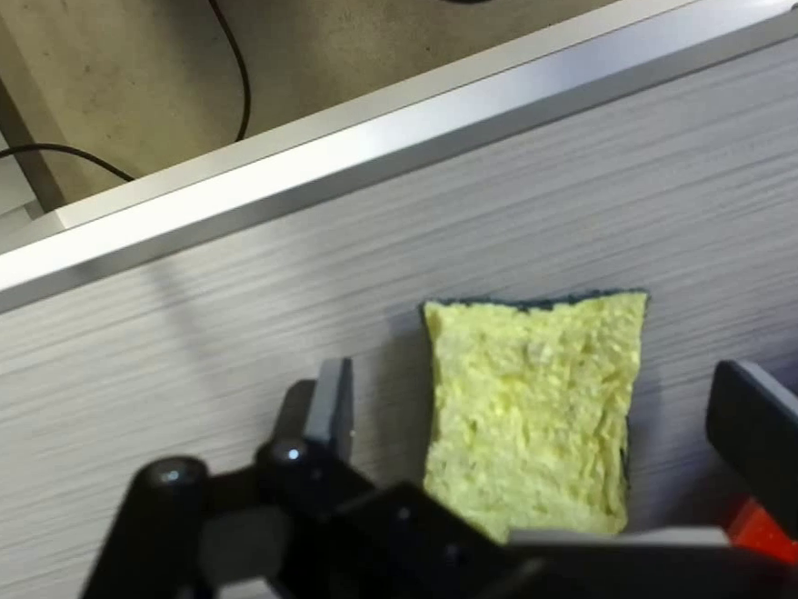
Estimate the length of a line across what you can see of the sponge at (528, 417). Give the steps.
Real span ≈ 4.5 cm
Endpoints: (434, 418), (626, 416)
Span in the image = √((626 − 434)² + (418 − 416)²) = 192 px
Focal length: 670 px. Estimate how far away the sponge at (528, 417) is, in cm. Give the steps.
Distance from the camera = focal length × real span / span in the image = 670 × 4.5 / 192 = 15.7 cm
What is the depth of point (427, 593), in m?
0.081
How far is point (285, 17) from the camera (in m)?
0.986
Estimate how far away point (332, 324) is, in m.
0.170
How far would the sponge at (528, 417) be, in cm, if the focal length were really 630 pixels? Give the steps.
Distance from the camera = focal length × real span / span in the image = 630 × 4.5 / 192 = 14.8 cm
